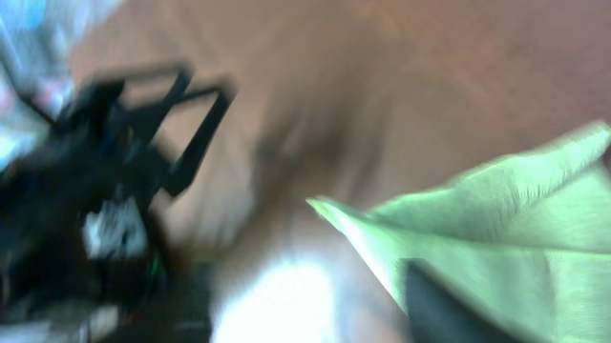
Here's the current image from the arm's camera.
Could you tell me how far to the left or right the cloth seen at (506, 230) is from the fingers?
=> Right by 0.178 m
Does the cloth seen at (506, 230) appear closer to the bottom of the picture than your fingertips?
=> No
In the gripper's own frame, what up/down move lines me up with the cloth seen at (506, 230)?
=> Down by 0.089 m
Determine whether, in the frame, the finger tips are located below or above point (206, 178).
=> Below
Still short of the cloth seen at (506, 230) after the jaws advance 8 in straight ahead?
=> No
